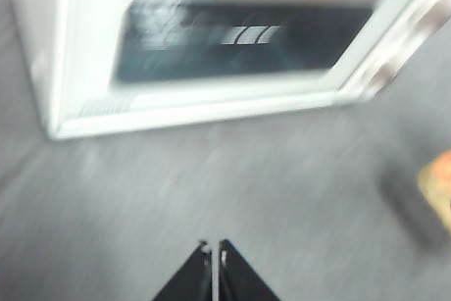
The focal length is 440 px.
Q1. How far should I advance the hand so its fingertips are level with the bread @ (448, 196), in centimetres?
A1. 23

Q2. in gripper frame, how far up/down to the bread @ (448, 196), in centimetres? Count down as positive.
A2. 10

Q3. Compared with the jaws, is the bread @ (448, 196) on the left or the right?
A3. right

